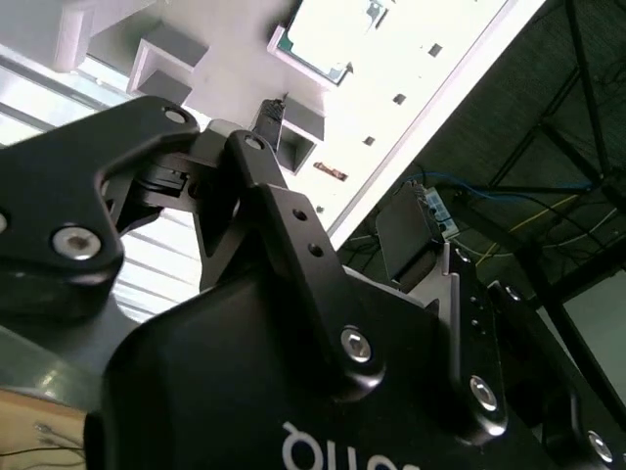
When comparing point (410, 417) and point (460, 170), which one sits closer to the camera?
point (410, 417)

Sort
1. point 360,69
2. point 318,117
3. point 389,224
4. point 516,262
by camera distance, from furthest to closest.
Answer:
point 516,262 → point 318,117 → point 360,69 → point 389,224

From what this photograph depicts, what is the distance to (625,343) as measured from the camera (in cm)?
100.4

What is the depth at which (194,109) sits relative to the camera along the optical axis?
291 millimetres

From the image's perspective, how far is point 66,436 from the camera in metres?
0.962

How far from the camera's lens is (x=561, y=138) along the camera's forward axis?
41.45 inches

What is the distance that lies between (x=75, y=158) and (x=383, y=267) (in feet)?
5.014

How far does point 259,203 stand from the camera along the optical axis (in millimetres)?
91

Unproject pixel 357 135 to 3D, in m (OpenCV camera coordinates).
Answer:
(0.037, -0.078, 0.308)

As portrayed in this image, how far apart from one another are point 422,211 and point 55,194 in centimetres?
11.3

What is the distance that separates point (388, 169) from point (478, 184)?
1074 mm

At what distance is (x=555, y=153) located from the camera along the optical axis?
117.8 cm

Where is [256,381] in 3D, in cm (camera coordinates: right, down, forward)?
(-0.9, 2.4, 6.3)

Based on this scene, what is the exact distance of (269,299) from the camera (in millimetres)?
78

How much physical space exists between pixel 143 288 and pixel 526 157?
1.184m

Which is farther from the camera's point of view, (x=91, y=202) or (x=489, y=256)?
(x=489, y=256)

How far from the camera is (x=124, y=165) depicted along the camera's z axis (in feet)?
0.269

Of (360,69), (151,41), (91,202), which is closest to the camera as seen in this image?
(91,202)

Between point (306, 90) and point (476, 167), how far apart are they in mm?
1110

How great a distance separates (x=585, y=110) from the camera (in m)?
1.109

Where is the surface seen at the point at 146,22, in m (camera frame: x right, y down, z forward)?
(-0.109, -0.140, 0.253)

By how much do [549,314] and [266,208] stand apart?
133.0 centimetres
